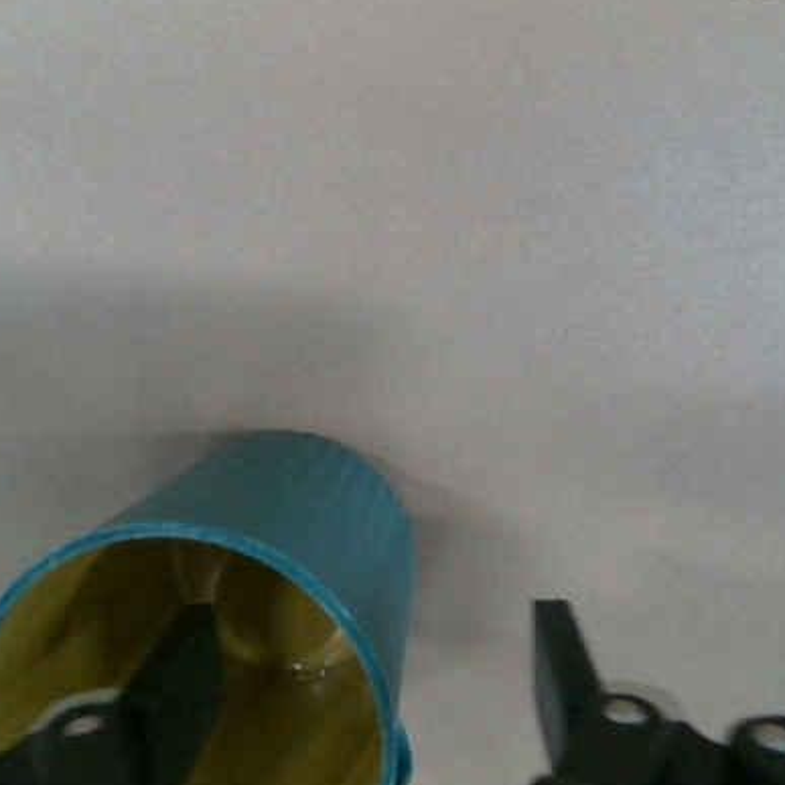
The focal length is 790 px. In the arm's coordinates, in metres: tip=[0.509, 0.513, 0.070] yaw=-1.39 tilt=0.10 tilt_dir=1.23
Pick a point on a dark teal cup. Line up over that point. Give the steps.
Dark teal cup: at (280, 568)
Where the gripper would land: (377, 626)
Gap right in the picture ≈ -0.013 m
Gap up in the picture ≈ 0.023 m
Picture right, in the arm's axes = (cos(yaw), sin(yaw)) = (cos(-1.39), sin(-1.39)) = (0.180, -0.984)
Picture up, in the arm's axes = (-sin(yaw), cos(yaw)) = (0.984, 0.180)
Move = gap right · picture right + gap up · picture up = -0.013 · (0.180, -0.984) + 0.023 · (0.984, 0.180) = (0.020, 0.017) m
New position = tip + move = (0.509, 0.513) + (0.020, 0.017) = (0.529, 0.530) m
Distance to move = √(0.020² + 0.017²) = 0.026 m
Lined up before moving (within 0.02 m)? 0.026 ≥ 0.02, so no
